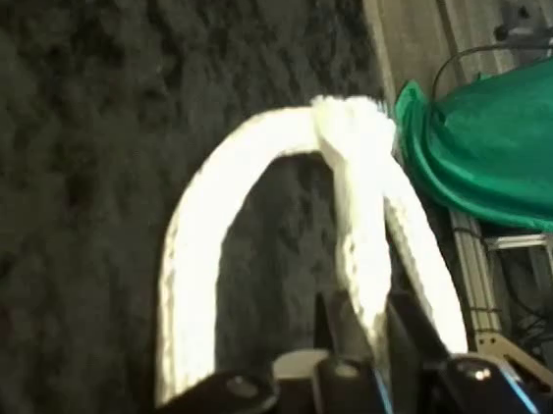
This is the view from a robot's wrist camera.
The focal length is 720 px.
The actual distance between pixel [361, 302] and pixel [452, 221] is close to 7 ft.
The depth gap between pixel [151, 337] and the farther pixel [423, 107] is 7 ft.
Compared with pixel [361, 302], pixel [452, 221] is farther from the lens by 7 ft.
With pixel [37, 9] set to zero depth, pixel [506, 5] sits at 10 ft.
